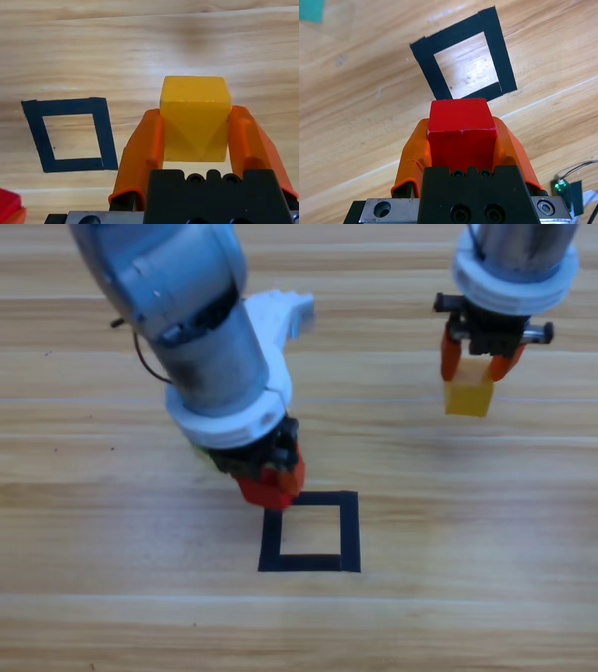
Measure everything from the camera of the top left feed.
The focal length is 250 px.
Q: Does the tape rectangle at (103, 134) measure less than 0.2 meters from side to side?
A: yep
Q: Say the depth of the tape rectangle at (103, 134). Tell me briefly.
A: From the viewpoint of this photo, the tape rectangle at (103, 134) is 0.304 meters away.
